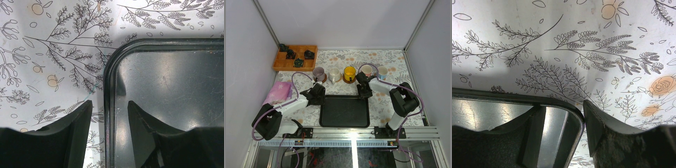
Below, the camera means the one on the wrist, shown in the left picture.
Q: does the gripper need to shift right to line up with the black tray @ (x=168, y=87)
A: Yes
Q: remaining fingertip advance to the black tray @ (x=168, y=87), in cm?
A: 2.3cm along the approach axis.
